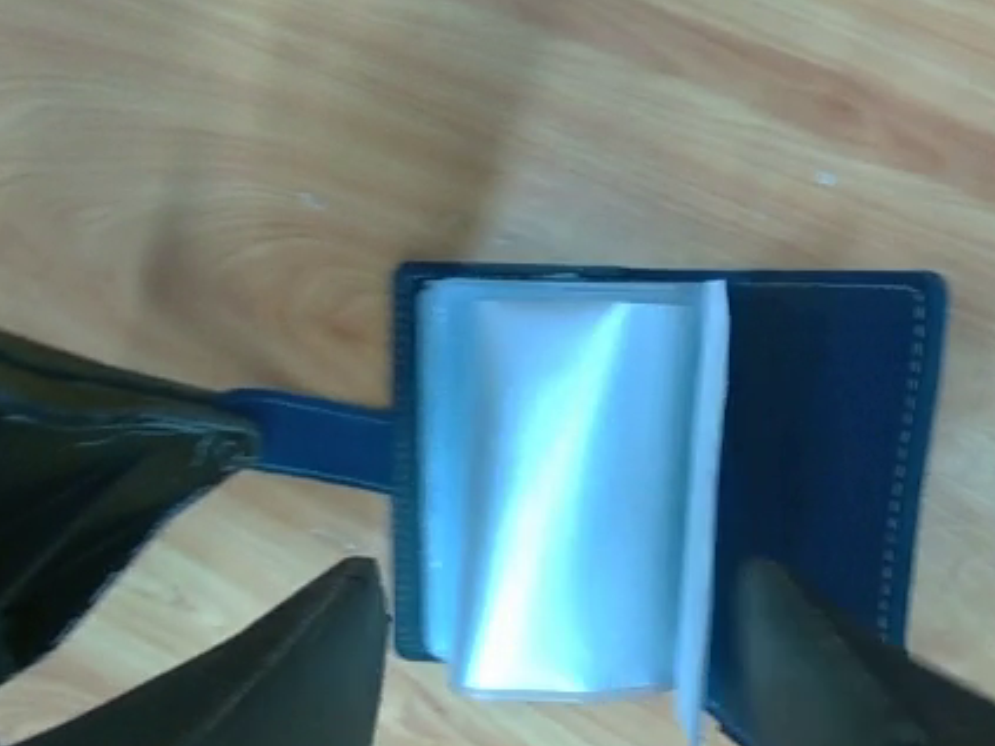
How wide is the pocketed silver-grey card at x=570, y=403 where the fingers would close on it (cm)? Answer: Roughly 7 centimeters.
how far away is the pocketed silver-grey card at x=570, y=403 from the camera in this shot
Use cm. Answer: Roughly 23 centimeters.
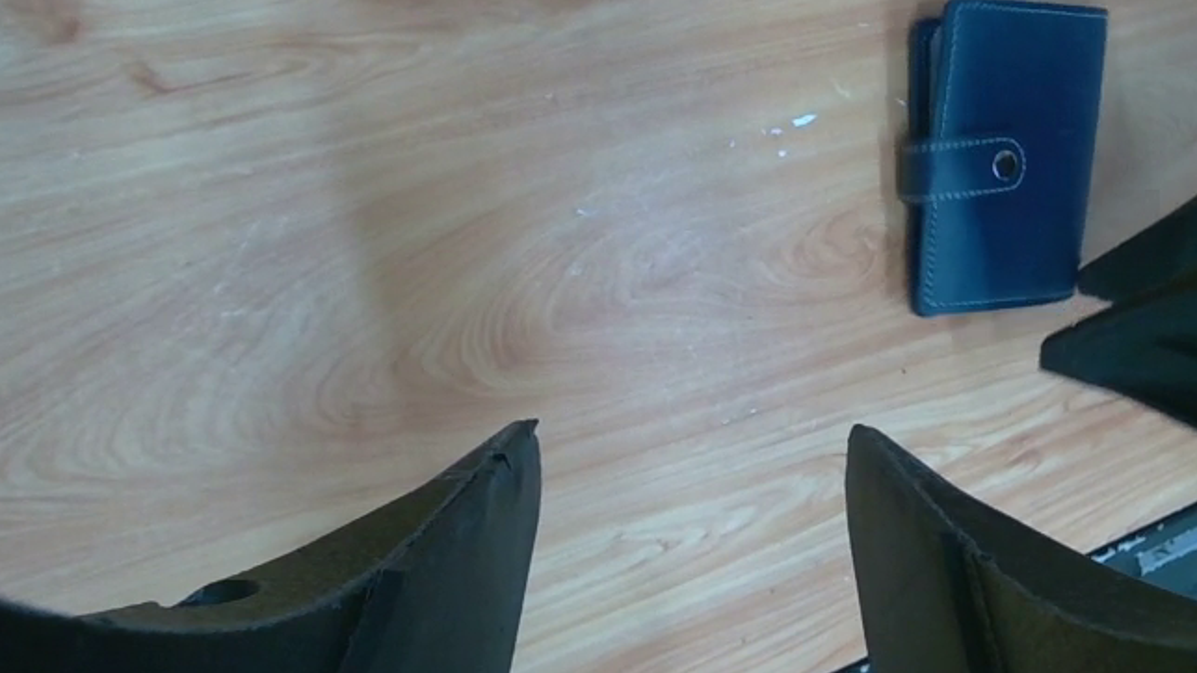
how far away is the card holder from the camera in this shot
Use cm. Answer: Roughly 27 centimeters.
